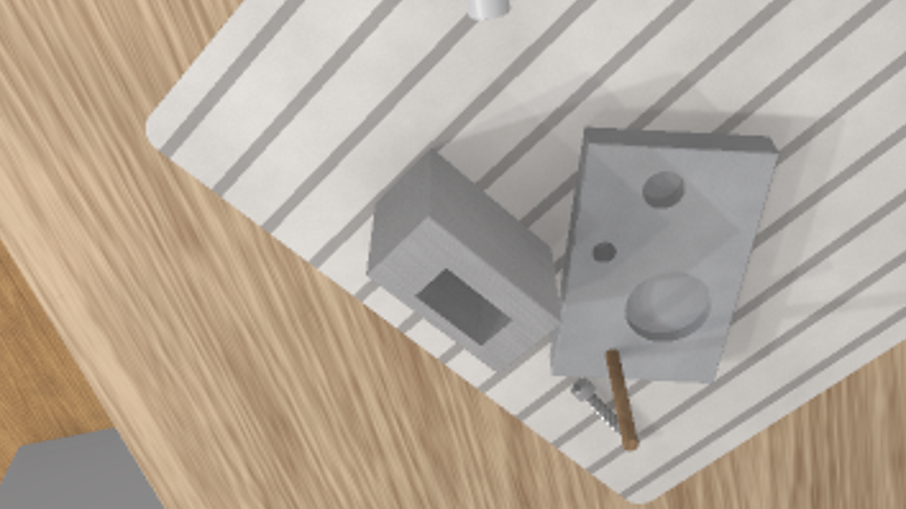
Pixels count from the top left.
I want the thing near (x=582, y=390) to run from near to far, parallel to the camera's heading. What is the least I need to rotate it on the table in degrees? 40°.
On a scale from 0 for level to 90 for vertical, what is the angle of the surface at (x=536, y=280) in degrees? 90°.
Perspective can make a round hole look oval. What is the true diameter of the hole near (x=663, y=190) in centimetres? 1.6 cm.
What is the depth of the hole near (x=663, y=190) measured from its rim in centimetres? 0.8 cm.
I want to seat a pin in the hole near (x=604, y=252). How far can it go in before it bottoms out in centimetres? 1.1 cm.
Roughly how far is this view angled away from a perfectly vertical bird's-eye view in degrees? 32°.
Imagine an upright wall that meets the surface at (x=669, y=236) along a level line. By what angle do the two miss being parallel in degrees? 90°.
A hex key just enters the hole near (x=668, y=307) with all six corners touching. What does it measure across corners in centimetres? 3.5 cm.
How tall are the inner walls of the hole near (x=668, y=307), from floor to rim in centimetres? 0.6 cm.
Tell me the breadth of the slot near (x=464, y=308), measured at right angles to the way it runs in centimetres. 1.7 cm.
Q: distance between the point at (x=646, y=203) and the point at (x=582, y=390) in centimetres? 9.8 cm.
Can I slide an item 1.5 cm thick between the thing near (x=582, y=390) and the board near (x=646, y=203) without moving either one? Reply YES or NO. NO.
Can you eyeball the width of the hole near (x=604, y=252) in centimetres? 0.9 cm.
